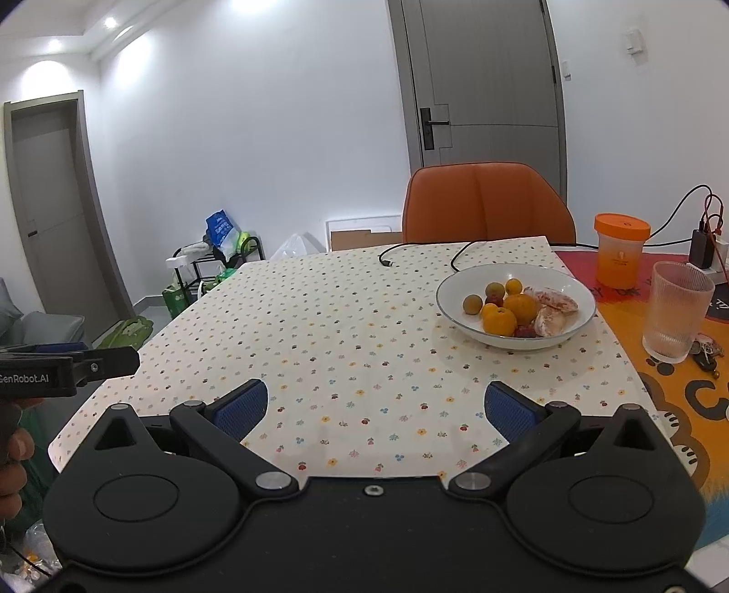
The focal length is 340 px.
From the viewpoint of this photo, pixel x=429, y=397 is 32cm away.
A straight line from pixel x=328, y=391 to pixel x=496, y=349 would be 20cm long.
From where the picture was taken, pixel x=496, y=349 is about 38cm away.
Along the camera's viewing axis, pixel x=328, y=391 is 35cm out.
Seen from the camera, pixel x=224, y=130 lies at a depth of 183cm.
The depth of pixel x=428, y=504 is 5cm.
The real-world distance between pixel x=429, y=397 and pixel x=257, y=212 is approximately 203cm.
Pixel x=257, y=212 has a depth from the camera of 206cm.
